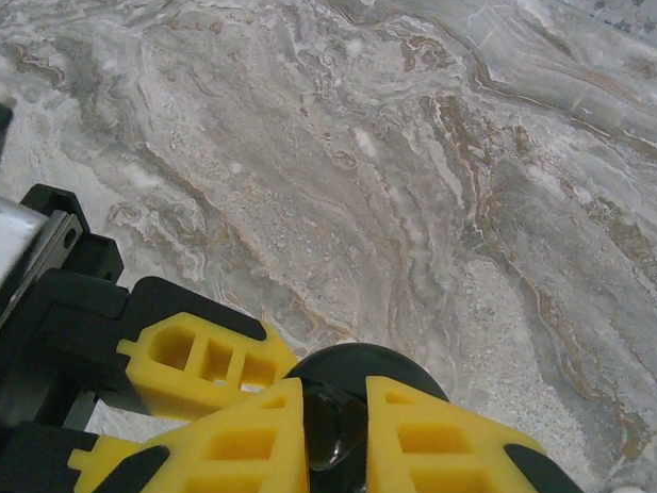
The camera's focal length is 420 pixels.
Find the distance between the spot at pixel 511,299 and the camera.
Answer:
approximately 12.2 inches
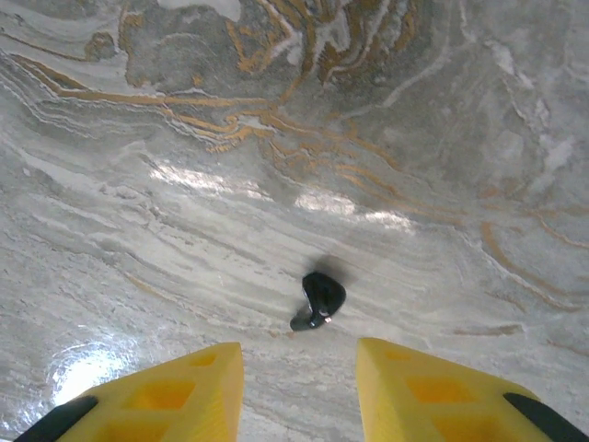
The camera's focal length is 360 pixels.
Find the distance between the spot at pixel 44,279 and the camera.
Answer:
approximately 6.0 inches
